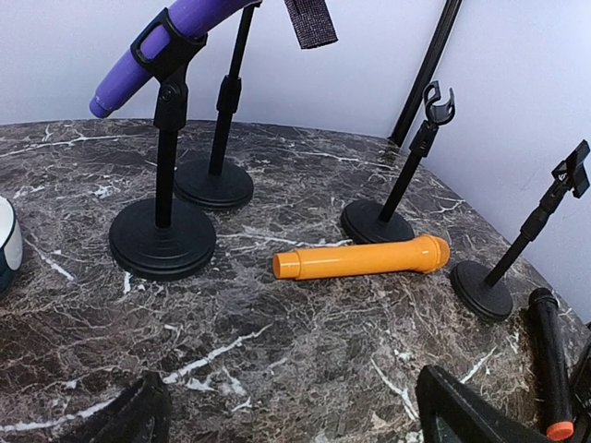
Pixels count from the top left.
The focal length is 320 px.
- If this photo were rotated a quarter turn clockwise, which part would the orange microphone near (423,254) end up in, bottom or top?
- Bottom.
- If you swept your gaze across the photo from one side edge to the other, which edge, right or left, should you start from to reach the purple microphone near (194,17) as late as possible?
- Right.
- A hand reaching in from which edge of the photo is less likely to knock the purple microphone near (194,17), left or right?
- Right.
- A rope from the camera is just long enough to reach the purple microphone near (194,17). Would it reach the orange microphone near (423,254) too?
- No.
- If the camera's far clipping plane were pulled steadily inward, which of the orange microphone near (423,254) or the purple microphone near (194,17) would get clipped first?
- The orange microphone.
